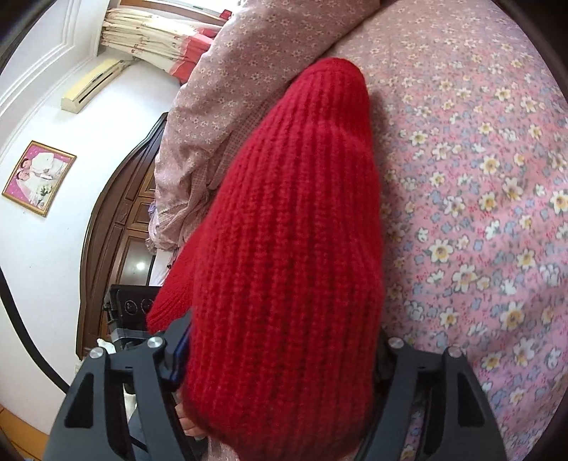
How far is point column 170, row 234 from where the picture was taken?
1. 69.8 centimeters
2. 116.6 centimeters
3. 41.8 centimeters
1. 69.8 centimeters
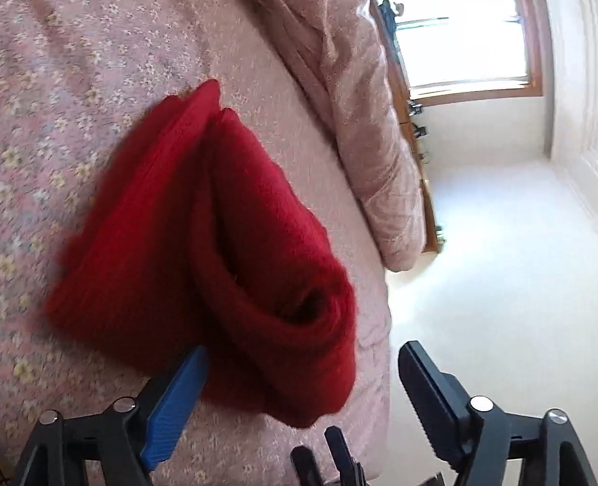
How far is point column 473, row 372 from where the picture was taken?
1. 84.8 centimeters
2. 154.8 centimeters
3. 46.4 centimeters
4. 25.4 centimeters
2. 154.8 centimeters
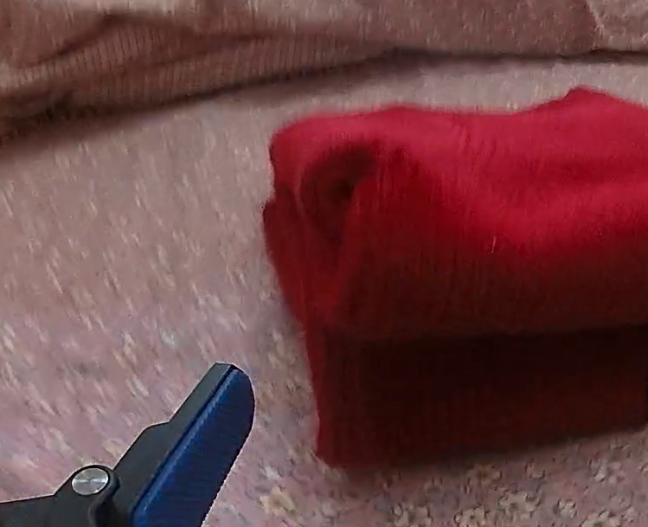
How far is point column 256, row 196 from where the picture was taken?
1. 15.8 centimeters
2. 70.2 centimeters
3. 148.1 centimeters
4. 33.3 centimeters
4. 33.3 centimeters
